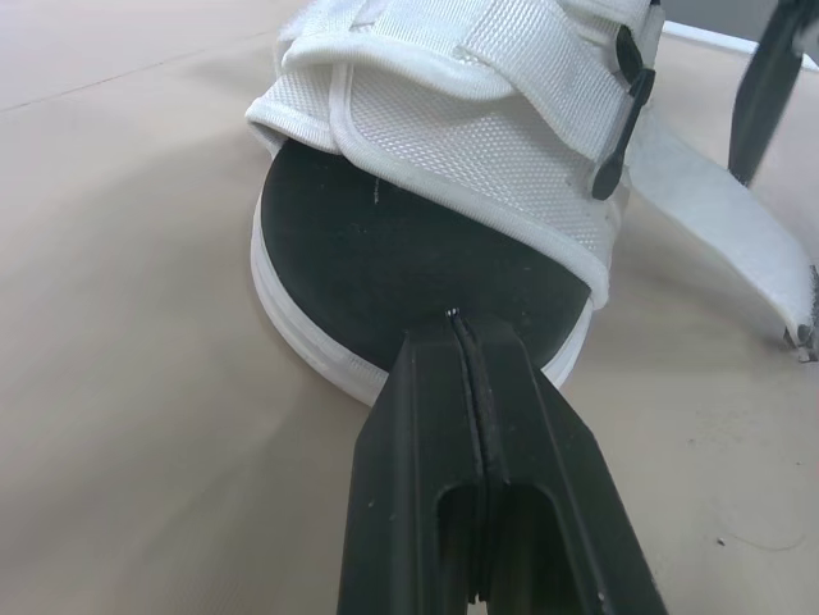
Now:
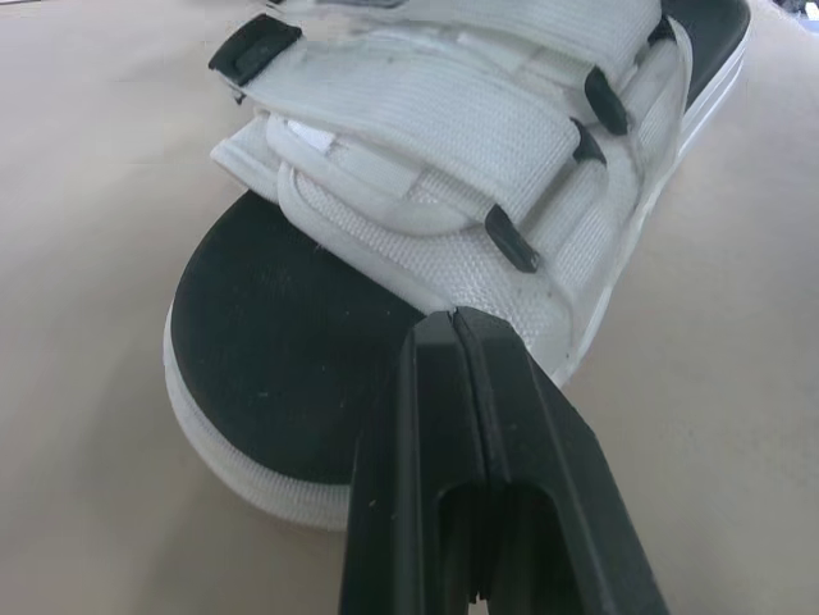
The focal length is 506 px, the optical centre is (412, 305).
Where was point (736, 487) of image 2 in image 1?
[668, 341]
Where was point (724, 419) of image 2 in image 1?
[672, 310]
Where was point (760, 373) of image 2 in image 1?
[705, 296]
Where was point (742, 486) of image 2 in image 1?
[672, 341]
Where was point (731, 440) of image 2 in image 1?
[673, 320]
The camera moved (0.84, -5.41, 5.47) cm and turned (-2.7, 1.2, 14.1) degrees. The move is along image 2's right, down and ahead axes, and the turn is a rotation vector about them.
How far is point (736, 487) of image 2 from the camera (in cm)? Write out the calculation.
Same point in image 1: (668, 341)
Lens distortion: small
Without the rotation = (668, 341) rotated by (2.7, -1.2, -14.1) degrees = (653, 256)
Parallax in y = 256 - 487 = -231 px
Pixels from centre = 256 - 305 = -49 px
Depth = (focal length · move down - pixels from centre · move ahead) / parallax = (506 · (-5.41) - (-49) · 5.47) / (-231) = (-2737.46 - (-268.03)) / (-231) = -2469.43 / (-231) = 10.7 cm
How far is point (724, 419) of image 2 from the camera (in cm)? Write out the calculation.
Same point in image 1: (672, 310)
Lens distortion: small
Without the rotation = (672, 310) rotated by (2.7, -1.2, -14.1) degrees = (650, 225)
Parallax in y = 225 - 419 = -194 px
Pixels from centre = 225 - 305 = -80 px
Depth = (focal length · move down - pixels from centre · move ahead) / parallax = (506 · (-5.41) - (-80) · 5.47) / (-194) = (-2737.46 - (-437.6)) / (-194) = -2299.86 / (-194) = 11.9 cm
